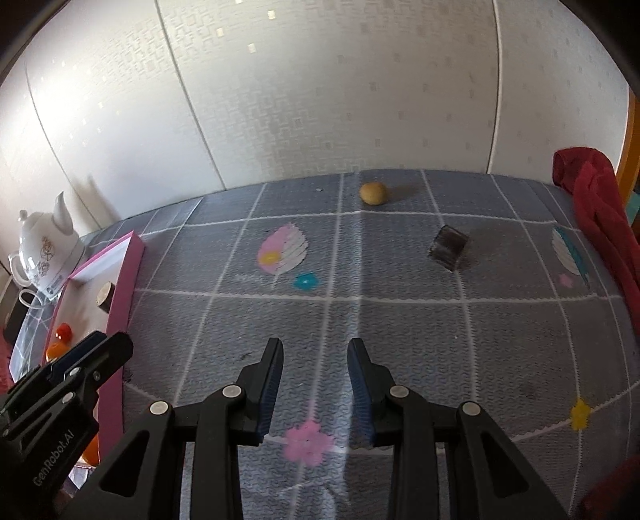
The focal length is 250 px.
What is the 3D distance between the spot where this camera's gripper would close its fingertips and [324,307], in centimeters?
5.7

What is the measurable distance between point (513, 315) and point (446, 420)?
139 millimetres

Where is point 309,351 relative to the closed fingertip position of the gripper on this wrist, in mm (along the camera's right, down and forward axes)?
(-5, 13, 36)

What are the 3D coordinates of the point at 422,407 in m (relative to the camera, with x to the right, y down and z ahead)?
(0.035, 0.042, 0.067)

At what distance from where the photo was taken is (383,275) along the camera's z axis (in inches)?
7.59

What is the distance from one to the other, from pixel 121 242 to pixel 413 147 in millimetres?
429

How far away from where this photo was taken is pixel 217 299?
20.9cm

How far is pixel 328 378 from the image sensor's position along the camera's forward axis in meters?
0.151

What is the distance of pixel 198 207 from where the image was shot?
0.323 meters

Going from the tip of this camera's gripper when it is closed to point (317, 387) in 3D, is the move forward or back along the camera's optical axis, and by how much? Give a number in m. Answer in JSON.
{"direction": "forward", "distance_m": 0.019}

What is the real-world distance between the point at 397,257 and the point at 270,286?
0.111 metres

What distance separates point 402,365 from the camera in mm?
146

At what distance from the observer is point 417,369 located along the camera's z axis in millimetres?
142

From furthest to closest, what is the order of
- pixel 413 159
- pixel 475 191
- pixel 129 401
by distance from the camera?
pixel 413 159 > pixel 475 191 > pixel 129 401

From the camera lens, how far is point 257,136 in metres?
0.279

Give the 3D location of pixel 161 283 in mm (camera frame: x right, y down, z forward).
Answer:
(-172, 4, 239)

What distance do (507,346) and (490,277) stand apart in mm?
63

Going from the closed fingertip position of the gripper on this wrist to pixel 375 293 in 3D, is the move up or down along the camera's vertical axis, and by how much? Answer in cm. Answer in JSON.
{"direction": "up", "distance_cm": 2.6}

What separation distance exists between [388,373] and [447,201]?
8.97 inches

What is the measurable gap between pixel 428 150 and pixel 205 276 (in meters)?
0.309

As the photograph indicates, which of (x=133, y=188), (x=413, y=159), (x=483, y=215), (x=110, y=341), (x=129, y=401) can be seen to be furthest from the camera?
(x=133, y=188)

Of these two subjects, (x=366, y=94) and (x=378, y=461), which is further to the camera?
(x=366, y=94)

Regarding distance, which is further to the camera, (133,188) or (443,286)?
(133,188)

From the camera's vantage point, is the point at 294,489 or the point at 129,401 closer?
the point at 294,489

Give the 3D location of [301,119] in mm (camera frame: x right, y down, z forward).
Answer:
(-17, -198, 257)

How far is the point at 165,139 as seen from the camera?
275 millimetres

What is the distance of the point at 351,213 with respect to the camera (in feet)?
0.814
